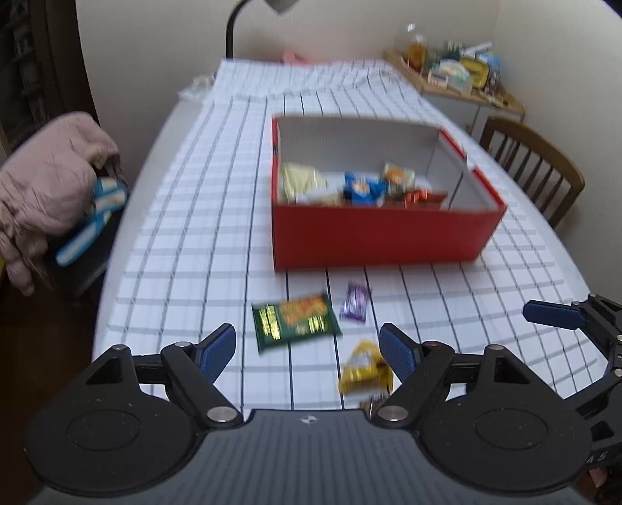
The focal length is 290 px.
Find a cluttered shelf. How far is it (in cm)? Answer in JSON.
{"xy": [459, 74], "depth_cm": 83.8}
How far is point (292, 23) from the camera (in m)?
0.853
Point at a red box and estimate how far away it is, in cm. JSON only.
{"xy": [381, 237], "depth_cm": 30.6}
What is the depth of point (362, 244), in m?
0.315
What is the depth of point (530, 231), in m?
0.426
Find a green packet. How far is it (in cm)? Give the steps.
Position in the image: (296, 323)
Opposite edges: (255, 329), (333, 312)
Apparent size = √((333 - 255)² + (329 - 312)²) = 80 px
True size ≈ 8.4 cm
Distance = focal length × true size / apparent size = 290 × 8.4 / 80 = 30.4 cm
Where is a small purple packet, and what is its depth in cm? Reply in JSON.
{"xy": [355, 302], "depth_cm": 31.4}
